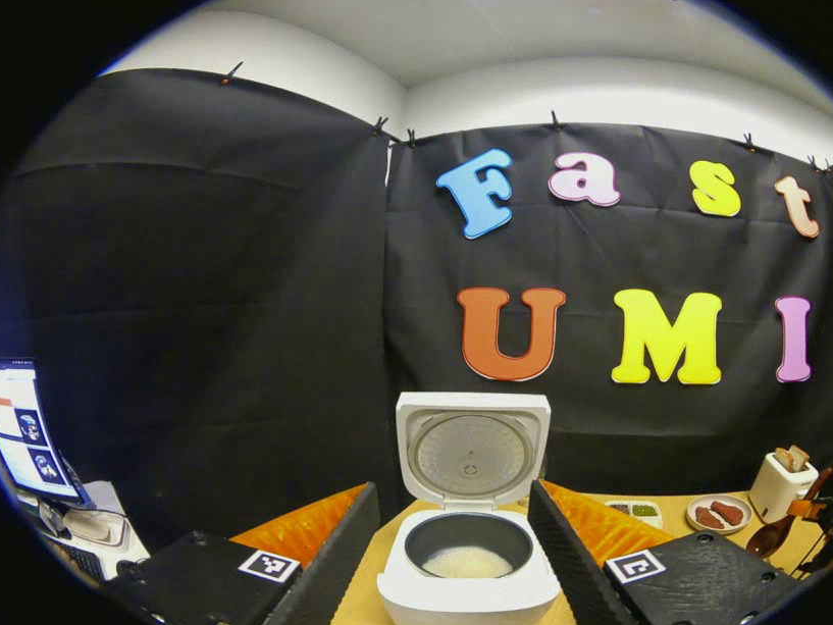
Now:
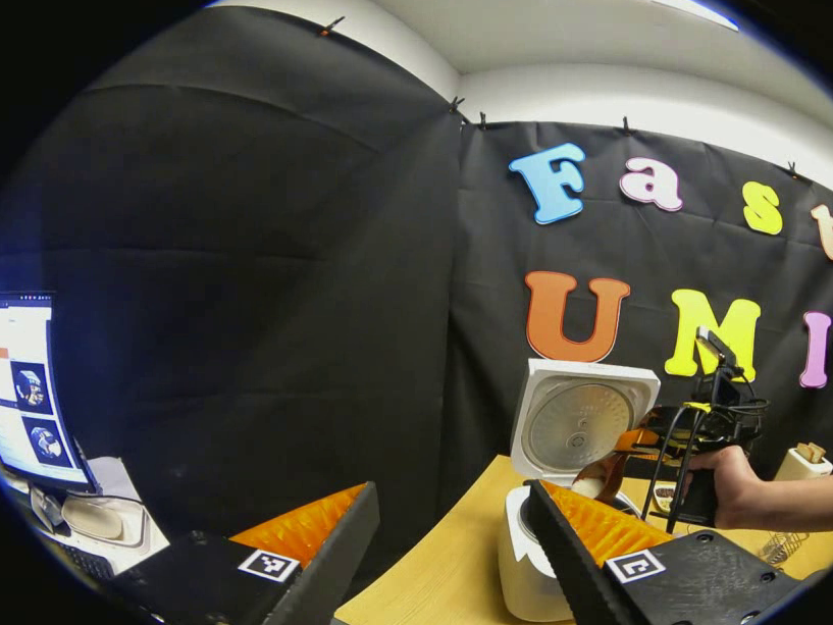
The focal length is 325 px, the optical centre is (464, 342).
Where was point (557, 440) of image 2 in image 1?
[449, 470]
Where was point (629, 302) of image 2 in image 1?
[566, 310]
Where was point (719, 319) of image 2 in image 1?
[671, 318]
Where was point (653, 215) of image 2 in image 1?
[587, 213]
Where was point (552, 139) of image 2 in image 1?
[478, 147]
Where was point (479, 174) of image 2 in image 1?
[408, 194]
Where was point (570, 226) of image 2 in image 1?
[500, 237]
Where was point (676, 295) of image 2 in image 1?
[619, 296]
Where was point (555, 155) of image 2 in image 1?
[480, 164]
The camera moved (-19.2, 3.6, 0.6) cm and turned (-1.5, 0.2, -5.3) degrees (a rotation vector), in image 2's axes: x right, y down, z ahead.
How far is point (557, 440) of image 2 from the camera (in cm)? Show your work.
Same point in image 1: (449, 470)
Lens distortion: too large to triangulate
Depth ≈ 47.9 cm
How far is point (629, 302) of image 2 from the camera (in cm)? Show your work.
Same point in image 1: (566, 310)
Lens distortion: too large to triangulate
Depth ≈ 85.0 cm
